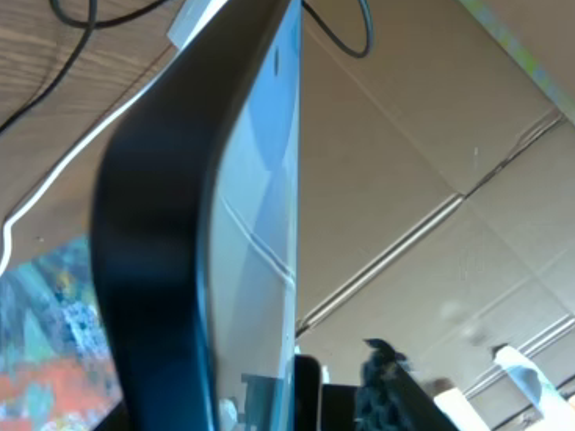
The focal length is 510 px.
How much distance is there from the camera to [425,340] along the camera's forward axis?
978 mm

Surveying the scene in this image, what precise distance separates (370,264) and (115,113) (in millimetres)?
564

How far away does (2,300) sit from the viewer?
3.552 ft

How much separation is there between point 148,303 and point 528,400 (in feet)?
3.57

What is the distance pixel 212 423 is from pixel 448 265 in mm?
942

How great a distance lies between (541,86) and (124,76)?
689mm

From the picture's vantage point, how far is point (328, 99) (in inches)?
35.98

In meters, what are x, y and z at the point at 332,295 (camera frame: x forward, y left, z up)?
(0.984, -0.085, -0.152)

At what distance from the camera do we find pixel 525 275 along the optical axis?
929 mm

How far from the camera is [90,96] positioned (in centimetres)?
49.1

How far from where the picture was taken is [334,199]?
947 mm

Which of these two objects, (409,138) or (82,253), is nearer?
(409,138)

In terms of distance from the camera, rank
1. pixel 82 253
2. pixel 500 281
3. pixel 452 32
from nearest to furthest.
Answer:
pixel 452 32 → pixel 500 281 → pixel 82 253

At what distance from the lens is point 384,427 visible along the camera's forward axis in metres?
0.08

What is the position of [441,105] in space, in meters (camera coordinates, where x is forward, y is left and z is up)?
(0.890, -0.264, 0.190)

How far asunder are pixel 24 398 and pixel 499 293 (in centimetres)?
103.0

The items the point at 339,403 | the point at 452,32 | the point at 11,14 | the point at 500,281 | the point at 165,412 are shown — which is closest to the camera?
the point at 165,412

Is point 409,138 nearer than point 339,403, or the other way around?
point 339,403

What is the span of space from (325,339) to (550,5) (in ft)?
2.20

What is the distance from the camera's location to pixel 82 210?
2.694 feet

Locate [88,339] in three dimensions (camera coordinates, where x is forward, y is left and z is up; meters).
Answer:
(1.084, 0.432, -0.267)

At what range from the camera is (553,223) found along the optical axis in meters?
0.91

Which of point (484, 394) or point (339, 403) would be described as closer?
point (339, 403)
